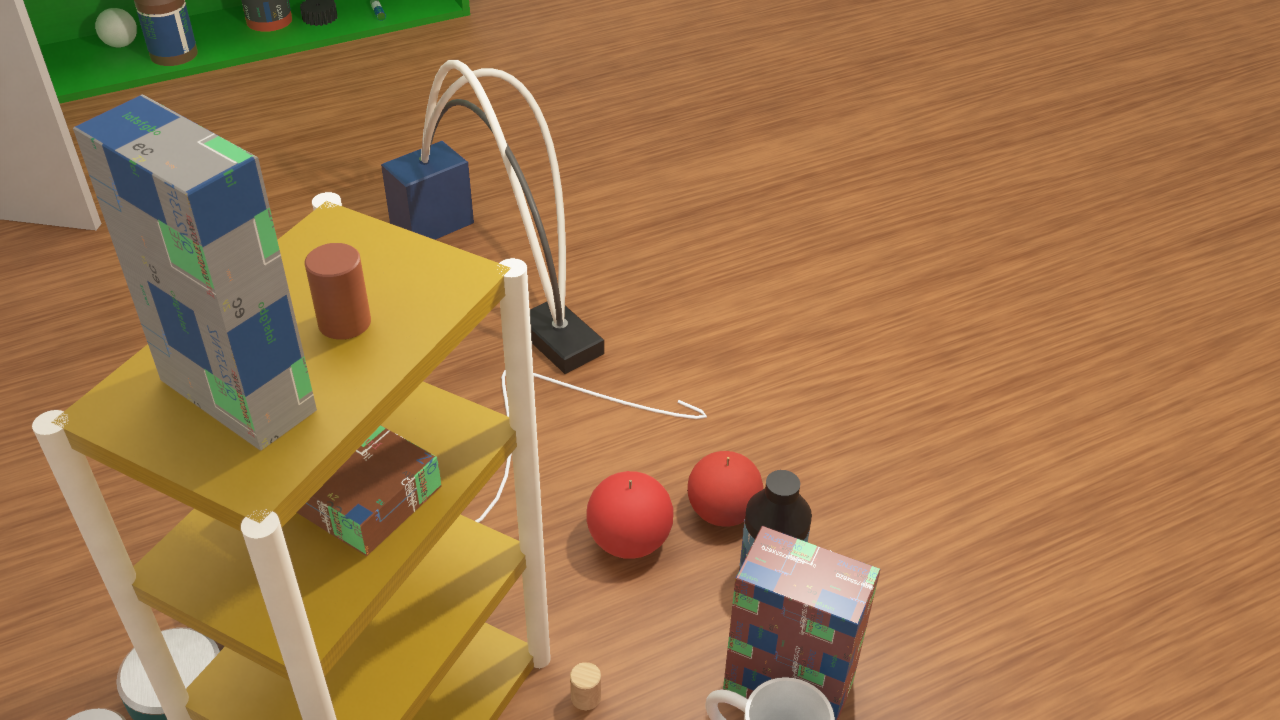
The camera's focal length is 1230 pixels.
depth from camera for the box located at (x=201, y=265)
58.8 cm.
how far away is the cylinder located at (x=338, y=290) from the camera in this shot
71.3 cm.
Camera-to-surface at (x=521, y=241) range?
153.8 cm.
